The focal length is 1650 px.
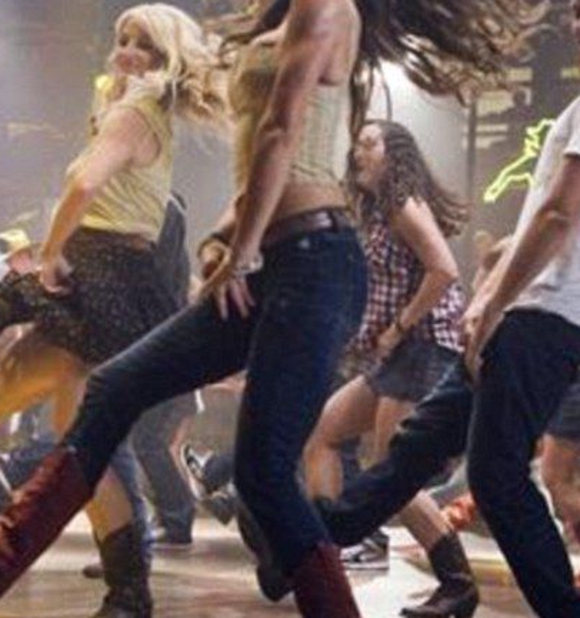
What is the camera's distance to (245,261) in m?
2.71

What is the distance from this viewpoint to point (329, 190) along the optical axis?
2771mm

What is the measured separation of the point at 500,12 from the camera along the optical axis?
3229 millimetres

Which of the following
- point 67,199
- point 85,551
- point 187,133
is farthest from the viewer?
point 187,133

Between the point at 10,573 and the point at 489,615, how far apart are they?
6.47 feet

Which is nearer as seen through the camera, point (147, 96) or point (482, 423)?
point (482, 423)

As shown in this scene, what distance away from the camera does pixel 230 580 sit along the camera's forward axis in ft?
17.2

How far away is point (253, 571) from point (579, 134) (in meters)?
2.84

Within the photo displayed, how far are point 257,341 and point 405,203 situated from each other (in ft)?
7.08

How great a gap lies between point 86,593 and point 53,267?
1300mm

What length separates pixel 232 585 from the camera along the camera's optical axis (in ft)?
16.6

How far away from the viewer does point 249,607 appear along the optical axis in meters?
4.51

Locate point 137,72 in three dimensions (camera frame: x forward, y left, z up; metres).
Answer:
(3.95, 0.36, 0.57)

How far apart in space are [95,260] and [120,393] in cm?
105

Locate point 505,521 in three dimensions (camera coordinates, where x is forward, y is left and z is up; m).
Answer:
(3.07, -0.40, -0.40)

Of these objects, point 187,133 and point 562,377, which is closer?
point 562,377

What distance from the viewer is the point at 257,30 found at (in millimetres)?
3032

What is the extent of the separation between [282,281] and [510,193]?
12.0 meters

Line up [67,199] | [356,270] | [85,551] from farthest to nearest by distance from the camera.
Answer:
[85,551]
[67,199]
[356,270]

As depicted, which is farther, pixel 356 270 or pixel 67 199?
pixel 67 199

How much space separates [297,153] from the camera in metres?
2.75

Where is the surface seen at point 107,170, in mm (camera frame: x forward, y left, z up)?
(3685, 406, 309)

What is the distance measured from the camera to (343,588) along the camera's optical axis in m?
2.67
